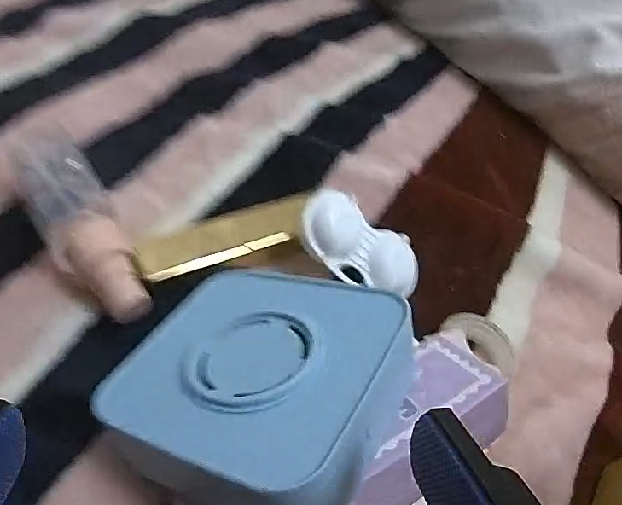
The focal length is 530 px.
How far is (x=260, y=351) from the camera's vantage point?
0.154 metres

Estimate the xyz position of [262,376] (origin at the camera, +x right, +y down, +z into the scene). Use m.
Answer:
(-0.013, 0.035, 0.146)

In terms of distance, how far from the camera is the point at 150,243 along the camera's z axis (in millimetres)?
198

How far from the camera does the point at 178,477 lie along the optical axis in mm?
135

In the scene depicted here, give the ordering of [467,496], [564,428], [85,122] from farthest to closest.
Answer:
[85,122] → [564,428] → [467,496]

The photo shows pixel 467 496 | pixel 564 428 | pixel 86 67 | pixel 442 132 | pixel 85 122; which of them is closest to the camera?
pixel 467 496

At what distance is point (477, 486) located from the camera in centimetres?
8.7

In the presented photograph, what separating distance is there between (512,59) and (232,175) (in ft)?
0.904

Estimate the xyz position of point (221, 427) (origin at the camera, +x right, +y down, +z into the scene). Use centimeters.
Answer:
(-2.3, 4.6, 13.2)

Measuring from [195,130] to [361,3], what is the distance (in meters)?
0.287

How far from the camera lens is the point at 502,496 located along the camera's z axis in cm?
8.3

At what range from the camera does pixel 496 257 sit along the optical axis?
27.4 centimetres

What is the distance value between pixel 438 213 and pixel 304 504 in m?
0.193

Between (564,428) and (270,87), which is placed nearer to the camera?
(564,428)

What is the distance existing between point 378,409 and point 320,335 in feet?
0.092

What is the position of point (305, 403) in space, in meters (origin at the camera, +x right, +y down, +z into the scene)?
(-0.001, 0.040, 0.136)

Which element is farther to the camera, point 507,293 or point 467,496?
point 507,293

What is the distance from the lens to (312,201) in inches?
8.60

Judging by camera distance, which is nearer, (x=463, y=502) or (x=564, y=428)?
(x=463, y=502)

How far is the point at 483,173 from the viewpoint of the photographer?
326 millimetres

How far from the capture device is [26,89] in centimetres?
24.3

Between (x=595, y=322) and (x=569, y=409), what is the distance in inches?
2.67

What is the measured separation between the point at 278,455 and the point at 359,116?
239 mm
